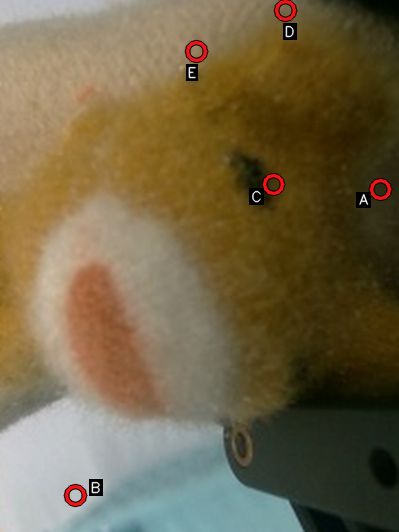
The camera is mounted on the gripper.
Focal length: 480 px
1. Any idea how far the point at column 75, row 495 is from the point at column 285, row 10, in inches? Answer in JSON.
{"answer_in": 11.1}
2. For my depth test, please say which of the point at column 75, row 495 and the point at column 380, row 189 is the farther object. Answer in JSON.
{"answer": "point at column 75, row 495"}
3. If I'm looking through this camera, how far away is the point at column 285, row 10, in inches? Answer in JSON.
{"answer_in": 2.6}
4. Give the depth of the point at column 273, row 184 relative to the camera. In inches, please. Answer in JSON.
{"answer_in": 2.5}
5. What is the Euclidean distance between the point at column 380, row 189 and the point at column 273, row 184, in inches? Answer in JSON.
{"answer_in": 0.7}
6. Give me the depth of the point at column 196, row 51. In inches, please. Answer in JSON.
{"answer_in": 2.5}
